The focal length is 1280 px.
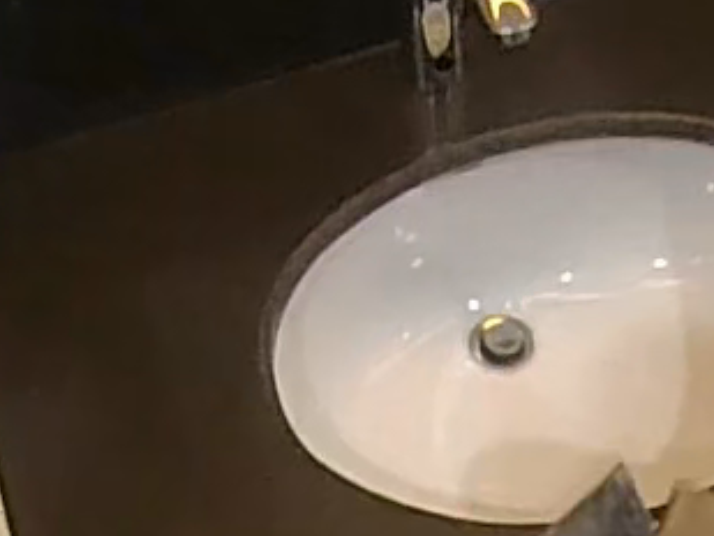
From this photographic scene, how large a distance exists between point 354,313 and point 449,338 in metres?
0.087

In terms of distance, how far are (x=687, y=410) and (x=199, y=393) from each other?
1.345ft

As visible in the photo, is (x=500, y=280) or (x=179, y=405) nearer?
(x=179, y=405)

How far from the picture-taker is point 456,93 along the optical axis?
40.75 inches

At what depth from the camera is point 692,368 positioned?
101.6 centimetres

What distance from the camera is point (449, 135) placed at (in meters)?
1.048

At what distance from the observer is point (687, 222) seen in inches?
39.21

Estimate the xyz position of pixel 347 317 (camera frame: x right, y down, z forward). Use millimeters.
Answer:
(-6, 41, 1061)

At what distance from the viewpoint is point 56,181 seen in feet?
3.140

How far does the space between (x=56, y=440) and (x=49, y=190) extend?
0.680 feet

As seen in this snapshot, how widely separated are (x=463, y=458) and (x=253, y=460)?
268 millimetres

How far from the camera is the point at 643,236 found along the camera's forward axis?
1.007 metres

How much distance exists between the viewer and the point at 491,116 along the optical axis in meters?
1.045

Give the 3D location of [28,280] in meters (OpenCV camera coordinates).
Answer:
(-0.225, 0.009, 0.912)

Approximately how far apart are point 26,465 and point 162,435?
0.086 m

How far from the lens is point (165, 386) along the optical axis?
0.842 m

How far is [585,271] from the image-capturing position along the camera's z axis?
102.3 cm

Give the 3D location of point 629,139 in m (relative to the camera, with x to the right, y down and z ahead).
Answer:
(0.214, -0.100, 0.986)

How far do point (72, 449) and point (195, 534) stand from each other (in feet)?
0.363
